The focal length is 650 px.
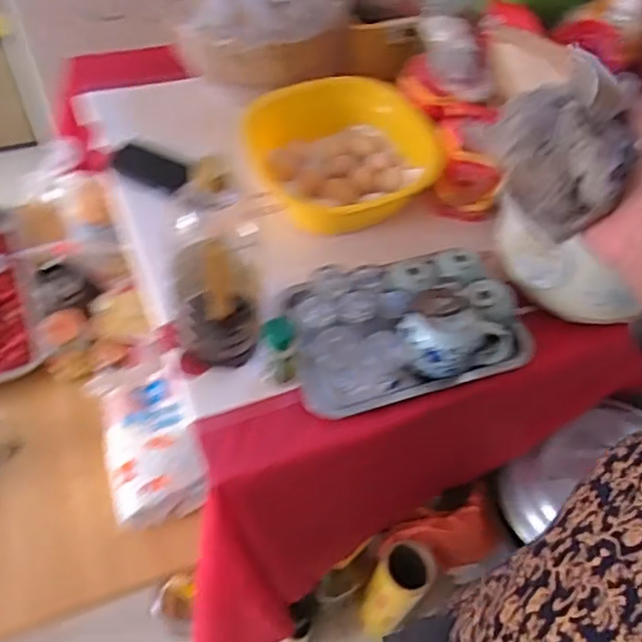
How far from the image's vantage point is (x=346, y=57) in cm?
105.5

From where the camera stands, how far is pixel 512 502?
110.9cm

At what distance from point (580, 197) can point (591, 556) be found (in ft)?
0.942

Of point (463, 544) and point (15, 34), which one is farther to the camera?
point (15, 34)

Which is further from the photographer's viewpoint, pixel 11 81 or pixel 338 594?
pixel 11 81

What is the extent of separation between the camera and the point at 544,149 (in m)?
0.503

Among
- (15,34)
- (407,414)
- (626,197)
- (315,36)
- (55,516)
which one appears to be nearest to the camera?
(626,197)

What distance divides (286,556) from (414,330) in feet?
1.283

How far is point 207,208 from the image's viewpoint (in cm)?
65.1

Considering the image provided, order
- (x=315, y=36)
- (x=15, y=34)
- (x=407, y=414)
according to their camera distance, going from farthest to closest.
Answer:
(x=15, y=34) → (x=315, y=36) → (x=407, y=414)

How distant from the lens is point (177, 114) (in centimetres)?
107.0

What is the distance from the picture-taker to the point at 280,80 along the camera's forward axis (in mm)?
979

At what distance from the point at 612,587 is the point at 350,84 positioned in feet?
2.865

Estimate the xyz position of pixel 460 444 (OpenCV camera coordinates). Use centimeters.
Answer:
(20.8, 18.4, 96.6)

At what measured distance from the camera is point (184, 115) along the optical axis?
1.072 m

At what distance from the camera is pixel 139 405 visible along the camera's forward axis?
0.954 metres

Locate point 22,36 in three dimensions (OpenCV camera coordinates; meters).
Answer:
(-0.713, -0.679, 1.569)

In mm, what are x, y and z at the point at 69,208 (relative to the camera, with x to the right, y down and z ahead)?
(-407, -181, 1059)

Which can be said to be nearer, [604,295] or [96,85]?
[604,295]

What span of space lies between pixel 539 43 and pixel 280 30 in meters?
0.360

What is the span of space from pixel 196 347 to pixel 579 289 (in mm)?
482

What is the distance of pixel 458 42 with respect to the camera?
0.927 metres

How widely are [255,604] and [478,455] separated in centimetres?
40.9
